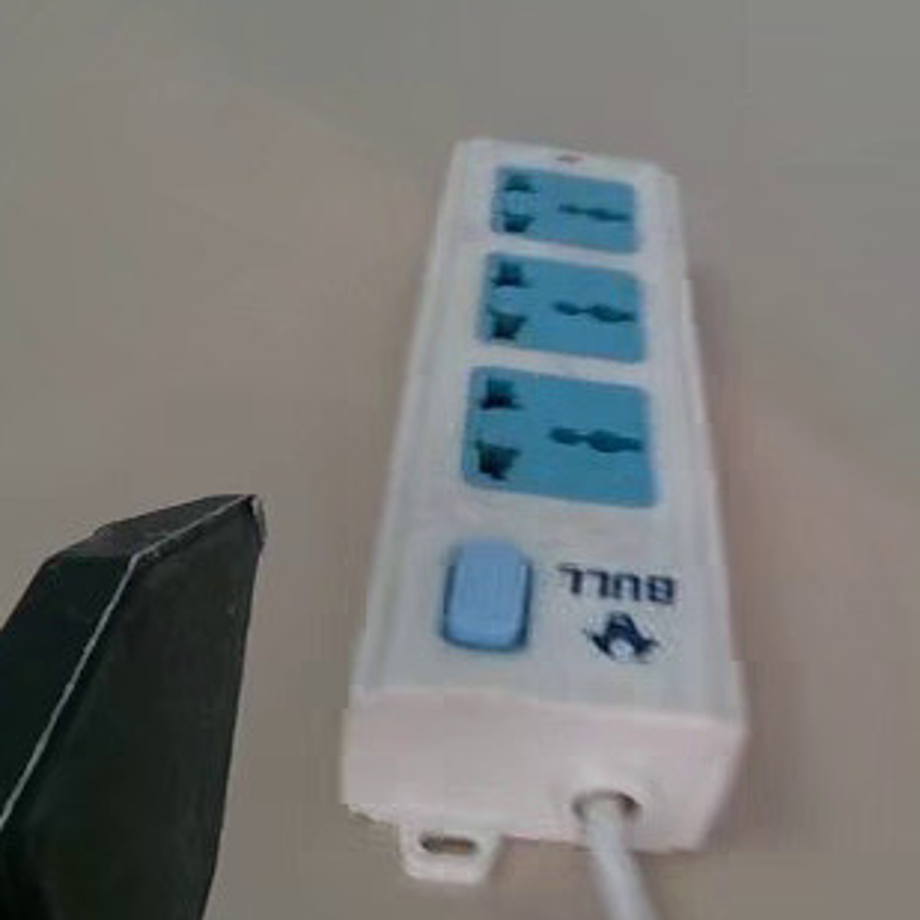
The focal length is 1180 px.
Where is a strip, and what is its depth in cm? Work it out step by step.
Position in the image: (546, 471)
Edges: (388, 491), (717, 542)
Size in pixels = √((717 - 388)² + (542 - 491)²) = 333 px
Physical size ≈ 5.5 cm
Depth = focal length × physical size / size in pixels = 1180 × 5.5 / 333 = 19.5 cm
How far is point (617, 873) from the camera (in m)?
0.180
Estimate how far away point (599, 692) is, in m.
0.167
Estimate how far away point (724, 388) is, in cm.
29.2
